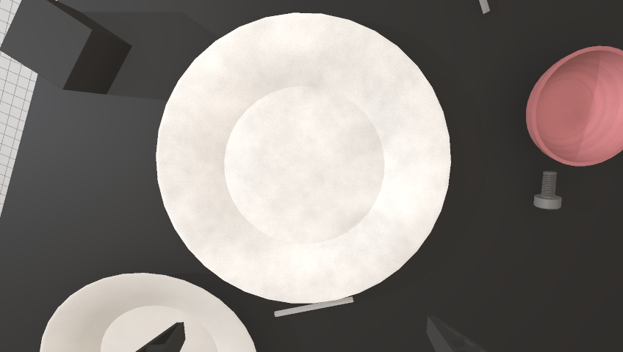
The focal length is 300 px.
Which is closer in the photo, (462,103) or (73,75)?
(73,75)

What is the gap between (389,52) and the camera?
0.231 metres

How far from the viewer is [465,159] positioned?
26.5 centimetres

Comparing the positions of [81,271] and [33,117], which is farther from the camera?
[81,271]

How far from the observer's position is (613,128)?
0.805 feet

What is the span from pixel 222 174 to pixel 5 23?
1.337 m

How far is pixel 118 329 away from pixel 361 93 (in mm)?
315

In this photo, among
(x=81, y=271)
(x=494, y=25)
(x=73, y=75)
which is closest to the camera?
(x=73, y=75)

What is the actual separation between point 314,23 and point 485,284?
0.283m

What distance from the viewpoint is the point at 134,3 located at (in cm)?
23.6

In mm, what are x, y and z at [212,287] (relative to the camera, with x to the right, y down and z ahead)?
(-94, 107, 285)

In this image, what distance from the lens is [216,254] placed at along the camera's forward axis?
262 mm

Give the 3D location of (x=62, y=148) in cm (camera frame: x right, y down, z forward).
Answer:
(-21.4, -2.4, 25.7)

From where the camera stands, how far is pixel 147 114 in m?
0.253

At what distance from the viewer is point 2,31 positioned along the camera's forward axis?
3.366ft

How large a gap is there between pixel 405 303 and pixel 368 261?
0.067 meters

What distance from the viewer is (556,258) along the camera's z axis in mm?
285

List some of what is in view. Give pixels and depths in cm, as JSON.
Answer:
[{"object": "plate", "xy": [303, 158], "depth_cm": 25.8}, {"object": "bowl", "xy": [580, 107], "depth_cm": 25.4}, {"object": "bolt", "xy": [548, 193], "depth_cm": 25.9}, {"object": "block", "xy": [65, 46], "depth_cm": 19.9}]
